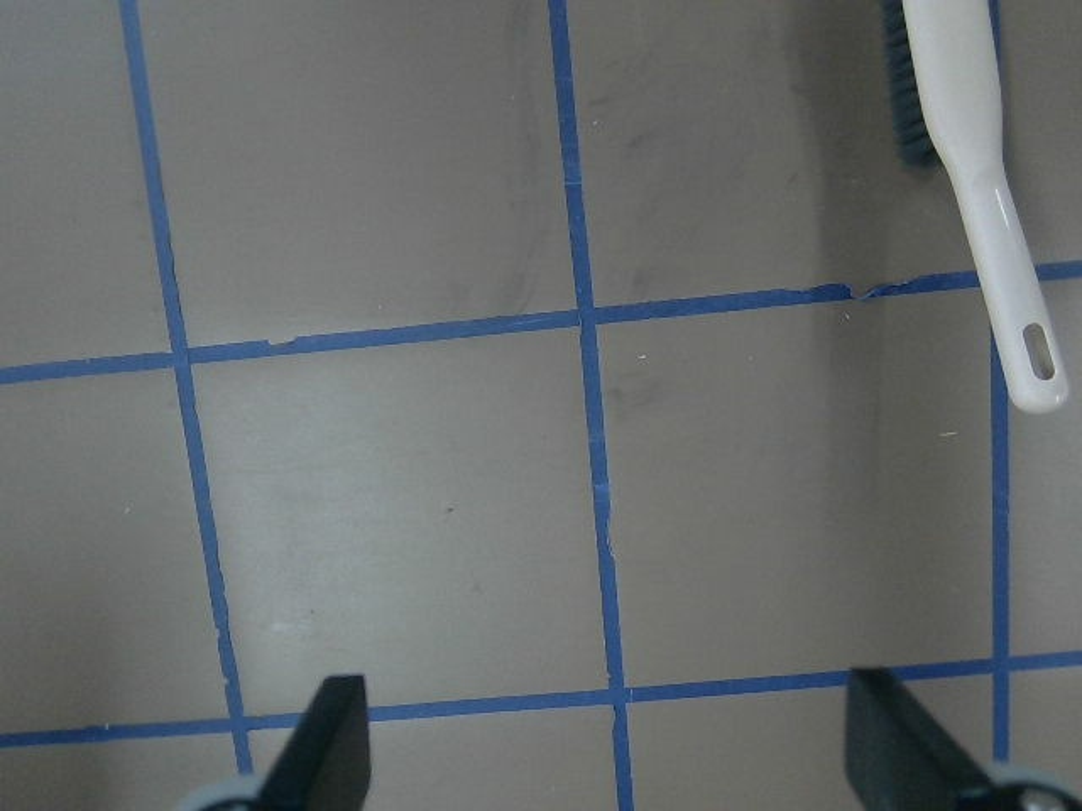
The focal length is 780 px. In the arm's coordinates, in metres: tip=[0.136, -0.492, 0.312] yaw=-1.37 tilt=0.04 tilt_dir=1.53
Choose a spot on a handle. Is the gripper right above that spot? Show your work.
Handle: at (1035, 372)
Going straight down, the gripper lands at: (586, 457)
Gap right in the picture ≈ 0.214 m
Gap up in the picture ≈ 0.054 m
Picture right, in the arm's axes = (cos(yaw), sin(yaw)) = (cos(-1.37), sin(-1.37)) = (0.199, -0.980)
Picture up, in the arm's axes = (-sin(yaw), cos(yaw)) = (0.980, 0.199)
Move = gap right · picture right + gap up · picture up = 0.214 · (0.199, -0.980) + 0.054 · (0.980, 0.199) = (0.096, -0.199) m
Target = tip + move = (0.136, -0.492) + (0.096, -0.199) = (0.232, -0.691) m
Length of the move = √(0.096² + (-0.199)²) = 0.221 m
Lined up (within 0.02 m)? 0.221 ≥ 0.02, so no
